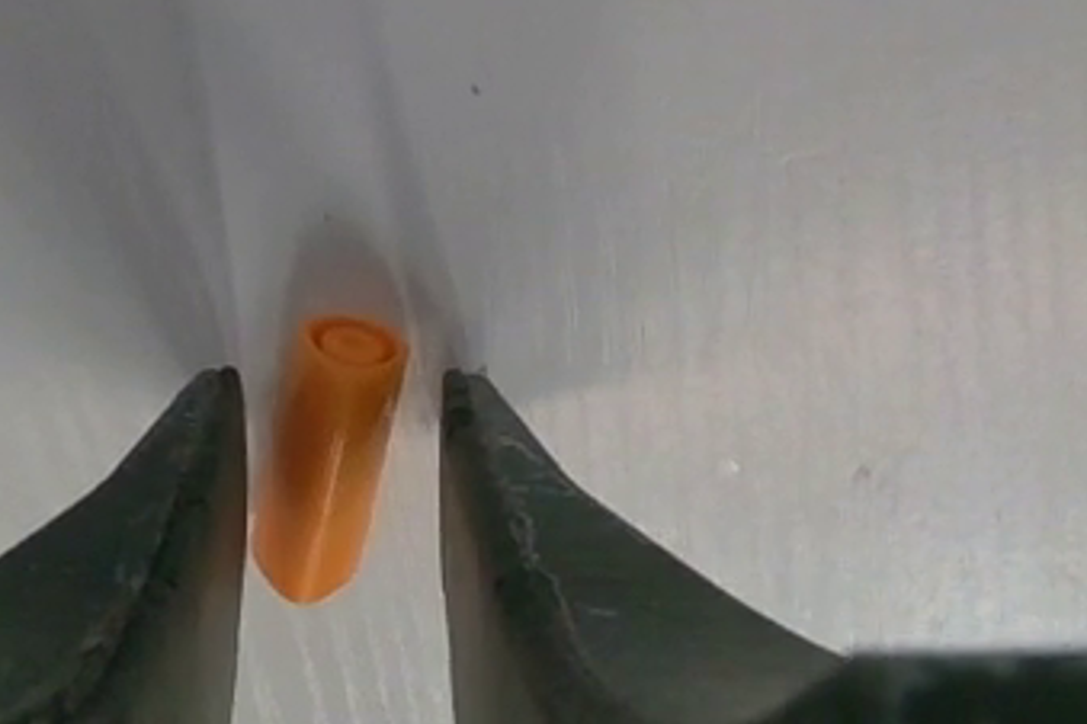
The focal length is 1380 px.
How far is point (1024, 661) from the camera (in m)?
0.034
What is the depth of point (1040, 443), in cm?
14.8
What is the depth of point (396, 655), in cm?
16.7
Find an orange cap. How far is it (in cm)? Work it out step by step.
Location: (344, 366)
Opposite edges: (274, 447), (380, 471)
Apparent size = sqrt((380 - 274)^2 + (471 - 447)^2) = 109 px
Physical size: about 1.2 cm
Distance from the camera = focal length * physical size / apparent size = 1380 * 1.2 / 109 = 15.2 cm
